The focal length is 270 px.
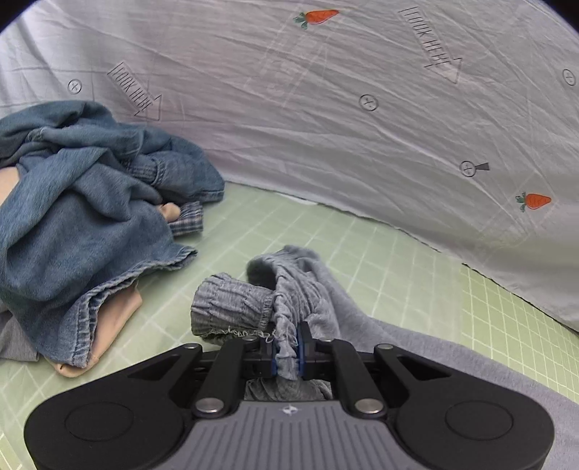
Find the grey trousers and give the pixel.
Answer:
[282, 315]

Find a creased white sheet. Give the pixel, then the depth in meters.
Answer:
(326, 127), 0.389 meters

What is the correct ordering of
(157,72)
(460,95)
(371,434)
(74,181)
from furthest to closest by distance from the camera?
(157,72) > (460,95) > (74,181) > (371,434)

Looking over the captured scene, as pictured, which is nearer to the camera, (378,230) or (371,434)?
(371,434)

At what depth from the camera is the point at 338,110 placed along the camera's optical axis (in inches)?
14.57

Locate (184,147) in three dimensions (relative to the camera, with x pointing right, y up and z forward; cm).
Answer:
(-17.6, 19.4, 40.2)

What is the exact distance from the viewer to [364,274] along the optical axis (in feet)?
1.13

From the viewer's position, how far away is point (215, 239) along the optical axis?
340 mm

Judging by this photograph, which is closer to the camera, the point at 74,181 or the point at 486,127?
the point at 74,181

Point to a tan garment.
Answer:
(116, 315)

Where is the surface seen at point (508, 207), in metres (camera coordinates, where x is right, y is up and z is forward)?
(0.366, 0.092, 0.336)

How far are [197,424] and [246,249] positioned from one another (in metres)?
0.29

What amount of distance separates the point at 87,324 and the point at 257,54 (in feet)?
1.45

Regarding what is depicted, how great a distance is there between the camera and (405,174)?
0.39 meters

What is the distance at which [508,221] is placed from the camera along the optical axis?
13.54 inches

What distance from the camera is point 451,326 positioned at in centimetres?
30.2

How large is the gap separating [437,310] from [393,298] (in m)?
0.07

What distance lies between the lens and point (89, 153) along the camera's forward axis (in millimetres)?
192

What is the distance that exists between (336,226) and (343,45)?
0.975ft

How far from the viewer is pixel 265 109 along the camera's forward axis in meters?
0.39

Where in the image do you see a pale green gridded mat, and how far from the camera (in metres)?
(362, 260), 0.363 metres
